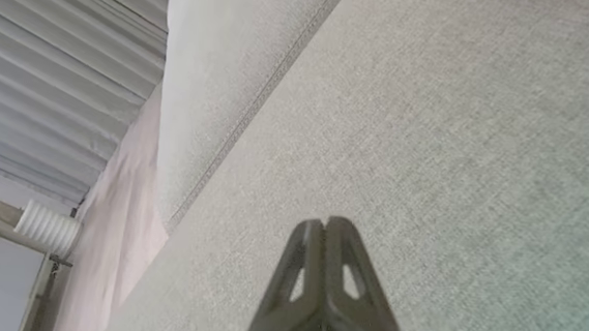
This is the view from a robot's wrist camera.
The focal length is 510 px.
How far off is pixel (567, 81) from whoever took this picture (mm)? Roughly 159mm.
Next, the distance between pixel (560, 215) and pixel (113, 265). [mm] Roughly 2332mm.
quick check: pixel (62, 244) or pixel (42, 151) closer to cam? Pixel (62, 244).
Give me the range from the camera to pixel (258, 261). [mm] Roughly 260mm.
How far is pixel (567, 81) from pixel (62, 244) (mm)? Roughly 3530mm.
Estimate the camera's range to pixel (113, 265). [mm] Roughly 2261mm.
is pixel (437, 279) nearer to camera compared to pixel (560, 215)
Return a boolean. False
